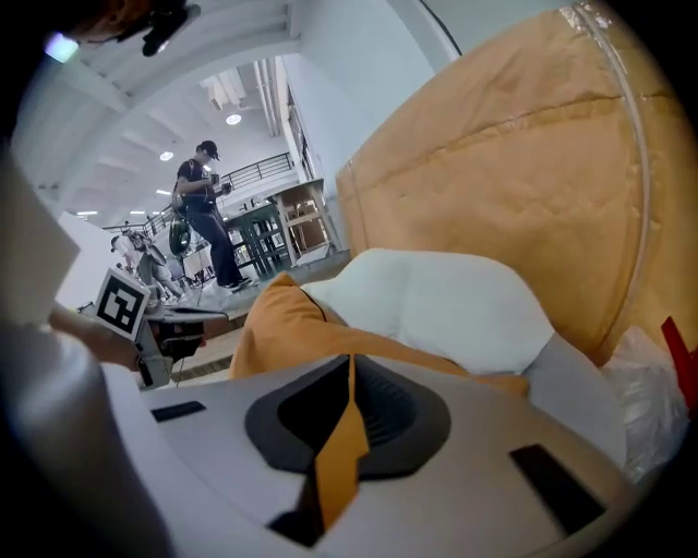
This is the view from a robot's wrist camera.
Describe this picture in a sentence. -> A fisheye view from a gripper shows soft orange and white items beside a large tan padded object, with a person in a dark cap standing in a bright, high-ceilinged room behind.
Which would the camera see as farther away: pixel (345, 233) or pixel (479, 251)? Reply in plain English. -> Pixel (345, 233), I'd say.
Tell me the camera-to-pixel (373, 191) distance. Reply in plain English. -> Close to 34.4 in.
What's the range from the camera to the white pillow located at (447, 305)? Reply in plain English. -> Maybe 9.1 in.
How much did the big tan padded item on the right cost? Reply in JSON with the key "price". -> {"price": "can't tell from the photo"}
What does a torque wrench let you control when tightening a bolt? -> How much turning force is applied
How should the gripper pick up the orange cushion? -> Pinch a fold of its fabric firmly and lift it slowly so that it doesn't slip.
